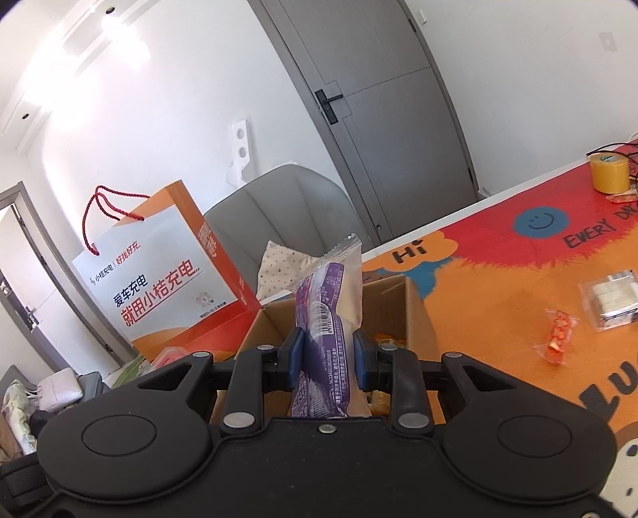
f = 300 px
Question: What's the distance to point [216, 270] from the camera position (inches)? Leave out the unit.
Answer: 14.9

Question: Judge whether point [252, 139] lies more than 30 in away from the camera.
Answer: yes

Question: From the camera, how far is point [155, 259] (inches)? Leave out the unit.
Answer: 13.8

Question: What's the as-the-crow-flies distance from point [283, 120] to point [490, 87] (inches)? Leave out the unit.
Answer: 46.3

